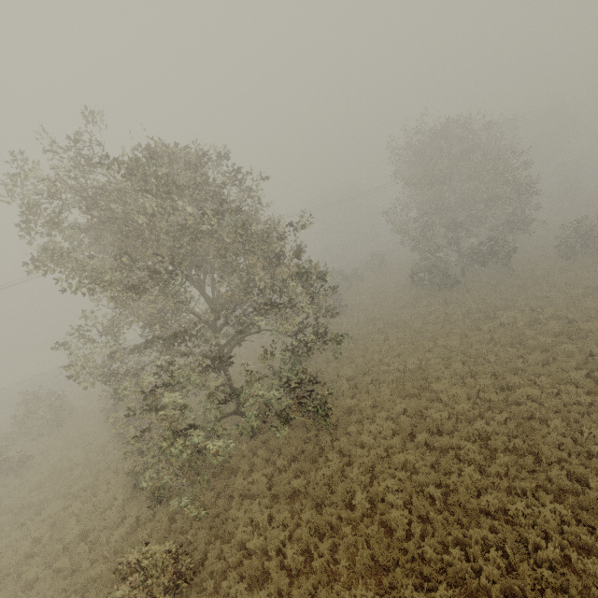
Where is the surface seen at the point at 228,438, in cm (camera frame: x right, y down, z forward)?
(-372, 736, 1575)

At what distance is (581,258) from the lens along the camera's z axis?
1008 inches

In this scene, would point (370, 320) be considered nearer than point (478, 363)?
No

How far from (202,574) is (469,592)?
765 cm

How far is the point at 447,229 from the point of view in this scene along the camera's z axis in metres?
26.5

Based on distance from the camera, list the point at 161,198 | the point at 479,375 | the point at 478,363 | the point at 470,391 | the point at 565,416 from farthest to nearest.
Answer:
the point at 478,363
the point at 479,375
the point at 470,391
the point at 565,416
the point at 161,198

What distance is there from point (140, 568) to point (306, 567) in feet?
15.5

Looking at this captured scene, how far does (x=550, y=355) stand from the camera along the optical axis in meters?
15.0

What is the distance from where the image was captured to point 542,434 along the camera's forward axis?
10828mm

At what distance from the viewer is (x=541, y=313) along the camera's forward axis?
1814cm

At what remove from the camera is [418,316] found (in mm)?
23250

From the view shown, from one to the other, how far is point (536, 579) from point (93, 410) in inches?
1051

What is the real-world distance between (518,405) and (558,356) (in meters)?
4.26

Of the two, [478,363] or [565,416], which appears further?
[478,363]

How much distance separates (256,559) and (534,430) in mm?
10680

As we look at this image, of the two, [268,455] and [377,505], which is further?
[268,455]

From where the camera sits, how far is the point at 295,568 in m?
8.96

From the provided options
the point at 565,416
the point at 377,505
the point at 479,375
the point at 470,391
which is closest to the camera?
the point at 377,505

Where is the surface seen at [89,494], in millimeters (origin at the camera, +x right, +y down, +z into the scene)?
(-10047, 9375, 14320)

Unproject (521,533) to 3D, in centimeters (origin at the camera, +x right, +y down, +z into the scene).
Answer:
(608, 638, 816)

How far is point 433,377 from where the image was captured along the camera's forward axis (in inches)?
624
